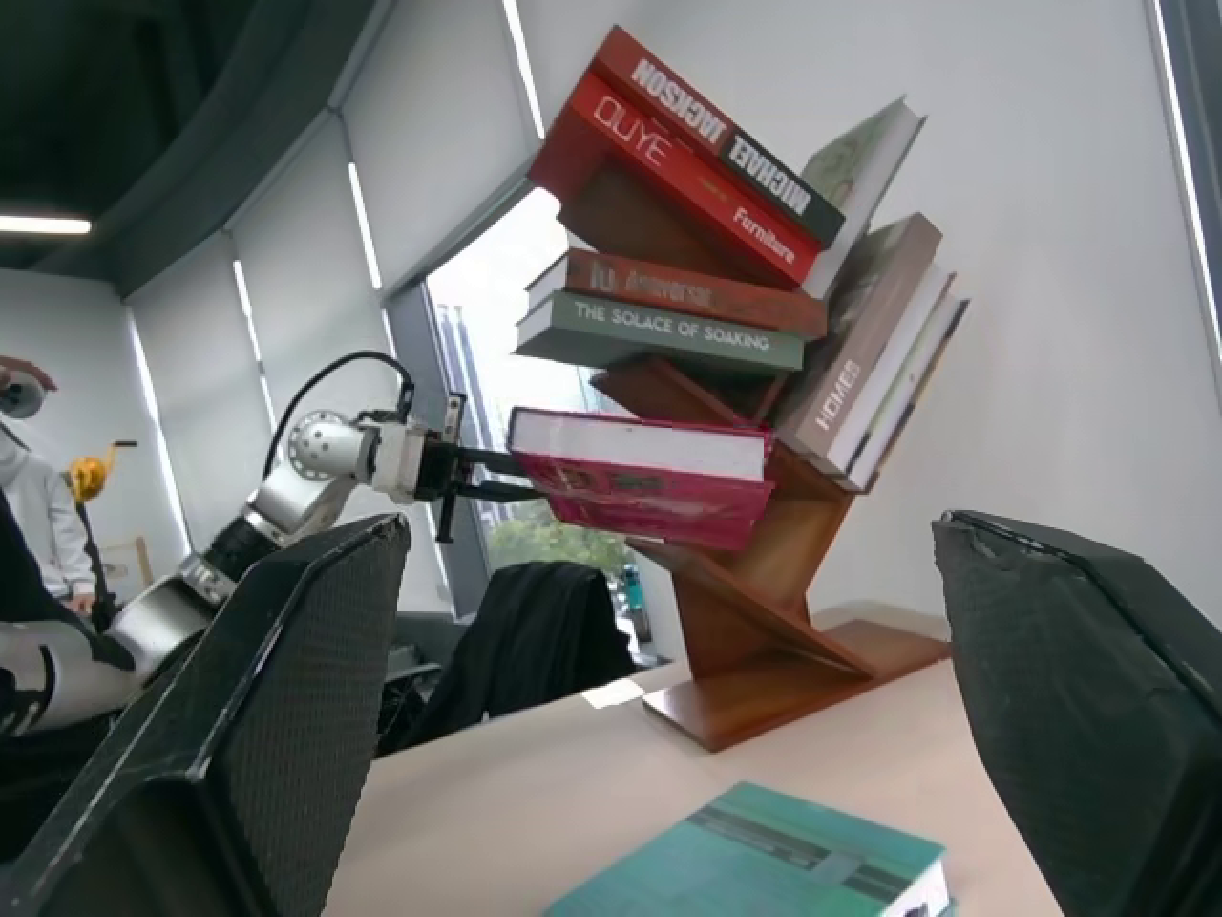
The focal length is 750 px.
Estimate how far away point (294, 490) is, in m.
0.566
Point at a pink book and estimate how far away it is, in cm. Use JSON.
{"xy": [640, 478], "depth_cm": 52.8}
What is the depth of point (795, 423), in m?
0.611
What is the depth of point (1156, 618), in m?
0.067
